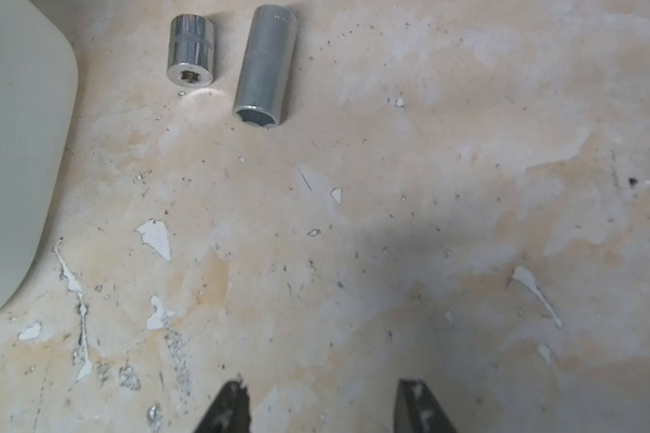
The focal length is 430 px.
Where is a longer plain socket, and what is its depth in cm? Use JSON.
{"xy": [275, 24], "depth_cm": 17.7}
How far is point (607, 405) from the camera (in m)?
0.127
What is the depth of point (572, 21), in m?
0.167
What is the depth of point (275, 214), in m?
0.169
